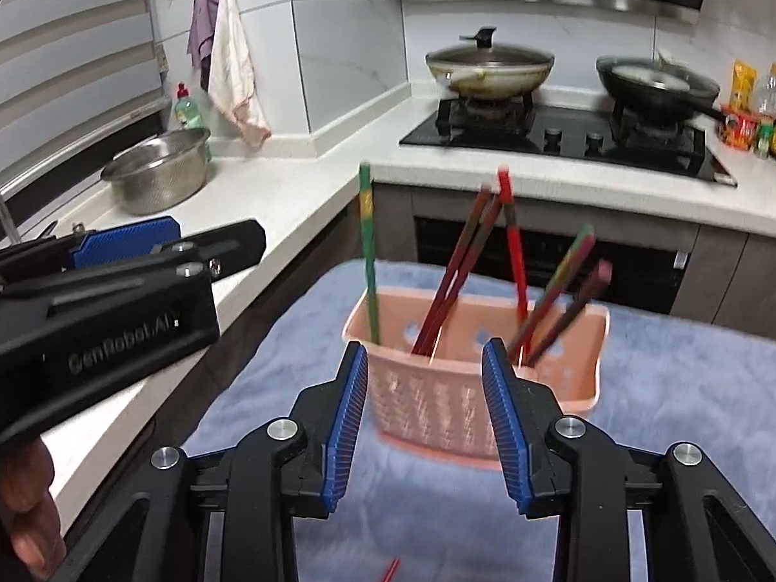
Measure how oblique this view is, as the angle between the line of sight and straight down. 53°
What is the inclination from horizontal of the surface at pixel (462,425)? 87°
